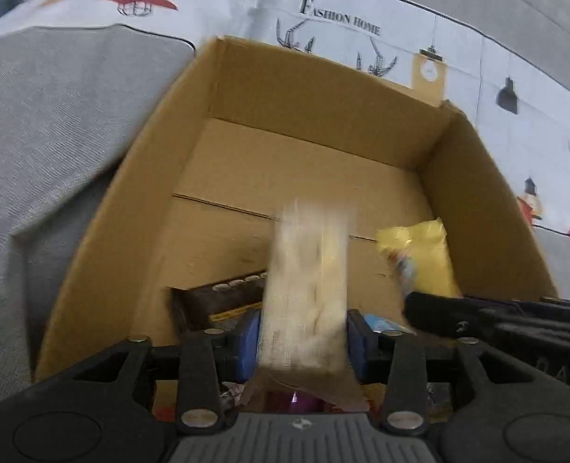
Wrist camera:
The white printed cloth at (360, 21) nearer to the lens than the pale rice-cracker bar at (309, 289)? Answer: no
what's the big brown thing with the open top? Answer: that's an open cardboard box.
in the picture how much farther away the point at (261, 123) is than the yellow packet at (417, 256)
Use a full sentence. Answer: Compared with the yellow packet at (417, 256), the point at (261, 123) is farther from the lens by 0.199 metres.
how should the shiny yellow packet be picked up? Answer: pinch it gently so you don't crush what's inside or tear the wrapper.
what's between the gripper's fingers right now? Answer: it's holding a pale, bar-shaped snack in a clear wrapper.
Tell me if the point at (530, 220) is nearer to the camera than 0.3 metres. Answer: no
